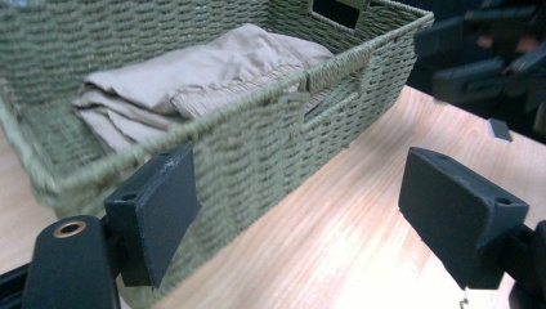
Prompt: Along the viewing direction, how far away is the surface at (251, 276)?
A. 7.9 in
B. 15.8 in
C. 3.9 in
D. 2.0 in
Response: A

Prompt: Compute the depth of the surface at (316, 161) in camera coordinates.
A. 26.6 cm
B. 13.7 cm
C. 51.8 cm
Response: A

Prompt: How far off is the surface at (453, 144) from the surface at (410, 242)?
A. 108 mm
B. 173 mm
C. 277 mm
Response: B

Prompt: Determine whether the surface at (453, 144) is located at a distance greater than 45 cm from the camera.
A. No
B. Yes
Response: A

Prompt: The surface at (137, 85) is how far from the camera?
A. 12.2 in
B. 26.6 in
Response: A

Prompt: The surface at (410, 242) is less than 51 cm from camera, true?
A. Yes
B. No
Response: A

